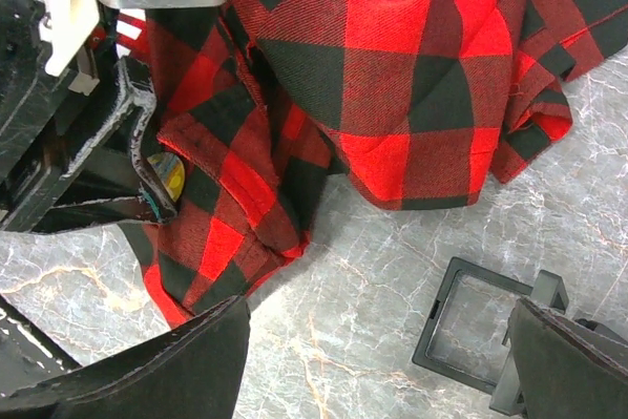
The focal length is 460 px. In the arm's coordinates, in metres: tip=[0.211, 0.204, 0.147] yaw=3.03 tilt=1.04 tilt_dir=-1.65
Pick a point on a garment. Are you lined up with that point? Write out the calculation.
Garment: at (399, 93)
Going straight down, the gripper lands at: (392, 313)
Gap right in the picture ~ 0.006 m
Gap up in the picture ~ 0.102 m
Picture right, in the arm's axes = (cos(yaw), sin(yaw)) = (cos(3.03), sin(3.03)) = (-0.994, 0.111)
Picture up, in the arm's axes = (-sin(yaw), cos(yaw)) = (-0.111, -0.994)
Move = gap right * picture right + gap up * picture up = 0.006 * (-0.994, 0.111) + 0.102 * (-0.111, -0.994) = (-0.017, -0.101) m
New position = tip + move = (0.211, 0.204) + (-0.017, -0.101) = (0.194, 0.103) m
Length of the move = sqrt((-0.017)**2 + (-0.101)**2) = 0.102 m
Lined up (within 0.02 m)? 0.102 >= 0.02, so no
